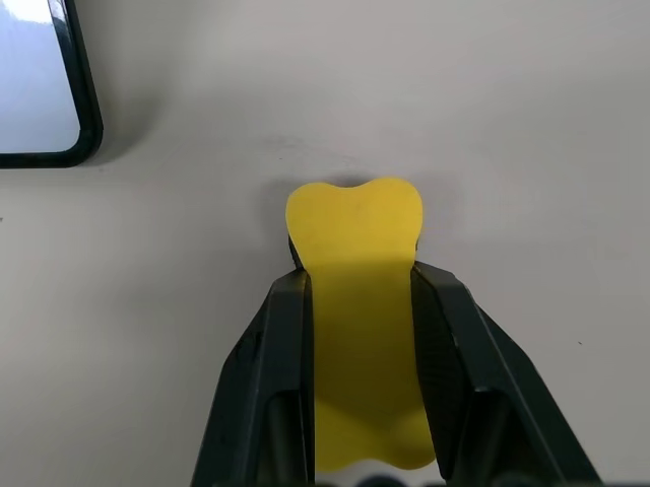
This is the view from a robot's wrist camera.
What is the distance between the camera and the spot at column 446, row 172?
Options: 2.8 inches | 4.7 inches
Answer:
4.7 inches
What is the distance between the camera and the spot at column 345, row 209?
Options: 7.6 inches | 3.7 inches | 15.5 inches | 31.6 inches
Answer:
3.7 inches
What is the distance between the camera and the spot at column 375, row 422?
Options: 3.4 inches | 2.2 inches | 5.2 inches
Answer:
3.4 inches
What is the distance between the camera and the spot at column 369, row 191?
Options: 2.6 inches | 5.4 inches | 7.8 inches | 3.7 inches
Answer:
3.7 inches
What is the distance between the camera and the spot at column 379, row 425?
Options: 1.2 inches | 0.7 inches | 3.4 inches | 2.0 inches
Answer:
3.4 inches
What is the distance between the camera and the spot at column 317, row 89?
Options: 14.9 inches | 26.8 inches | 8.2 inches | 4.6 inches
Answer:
4.6 inches
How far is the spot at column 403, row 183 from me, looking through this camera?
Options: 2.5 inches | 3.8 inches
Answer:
3.8 inches
